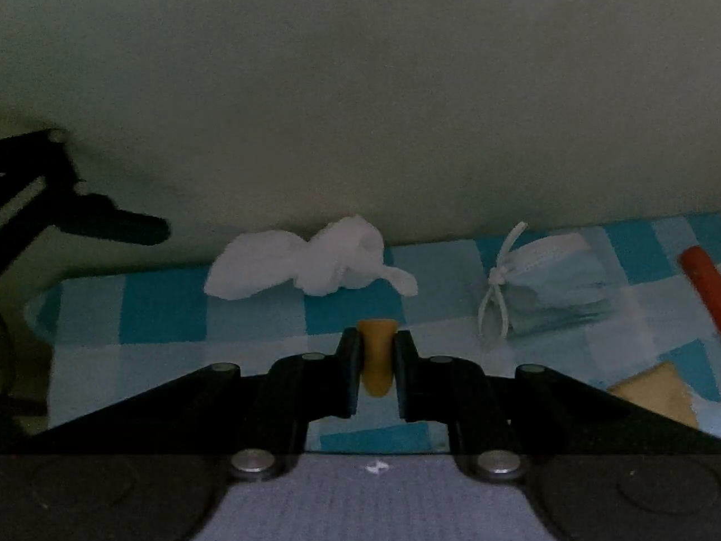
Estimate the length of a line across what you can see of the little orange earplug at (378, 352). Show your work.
True span ≈ 2.7 cm
Endpoints: (377, 319), (380, 397)
Span in pixels = √((380 - 377)² + (397 - 319)²) = 78 px
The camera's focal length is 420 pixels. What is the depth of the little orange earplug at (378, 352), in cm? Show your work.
Depth = focal length · true span / span in pixels = 420 · 2.7 / 78 = 14.5 cm
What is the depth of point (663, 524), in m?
0.037
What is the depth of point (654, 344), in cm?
23.1
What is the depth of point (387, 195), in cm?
21.6
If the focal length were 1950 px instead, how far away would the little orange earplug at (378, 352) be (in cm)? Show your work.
Depth = focal length · true span / span in pixels = 1950 · 2.7 / 78 = 67.5 cm
